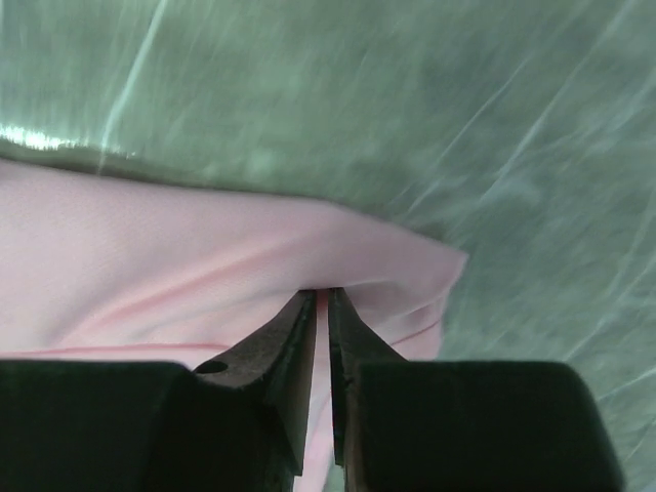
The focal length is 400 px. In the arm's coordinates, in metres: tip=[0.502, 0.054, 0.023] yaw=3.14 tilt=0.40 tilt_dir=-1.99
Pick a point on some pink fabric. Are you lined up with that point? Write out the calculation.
Pink fabric: at (119, 271)
Spot straight below the gripper: (319, 285)
Offset right in the picture: about -0.068 m
Offset up in the picture: about 0.016 m
Picture right, in the arm's axes = (cos(yaw), sin(yaw)) = (cos(3.14), sin(3.14)) = (-1.000, 0.002)
Picture up, in the arm's axes = (-sin(yaw), cos(yaw)) = (-0.002, -1.000)
Move = offset right * picture right + offset up * picture up = -0.068 * (-1.000, 0.002) + 0.016 * (-0.002, -1.000) = (0.068, -0.016) m
Goal = tip + move = (0.502, 0.054) + (0.068, -0.016) = (0.570, 0.038) m
Length of the move = sqrt(0.068^2 + (-0.016)^2) = 0.070 m
Lined up (within 0.02 m)? 0.070 >= 0.02, so no
